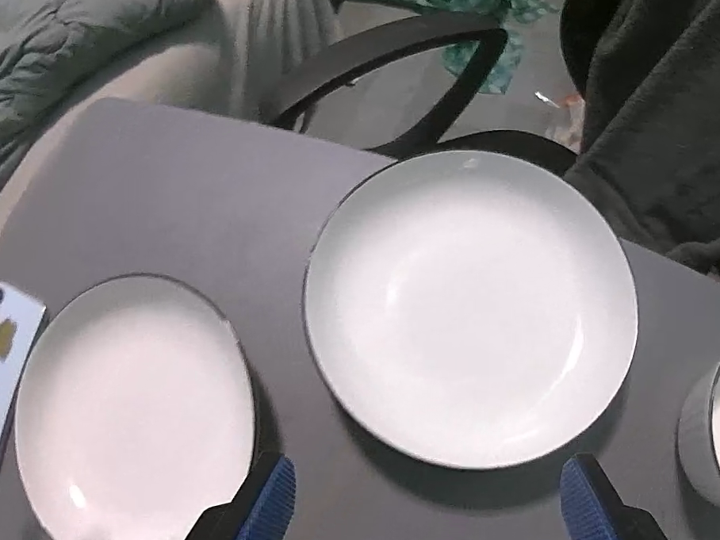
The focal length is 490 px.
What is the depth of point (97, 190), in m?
0.288
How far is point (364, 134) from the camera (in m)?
1.098
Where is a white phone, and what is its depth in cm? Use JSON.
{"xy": [10, 324], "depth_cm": 25.3}
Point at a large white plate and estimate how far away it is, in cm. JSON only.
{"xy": [472, 303], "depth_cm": 26.3}
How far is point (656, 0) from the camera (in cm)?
32.9
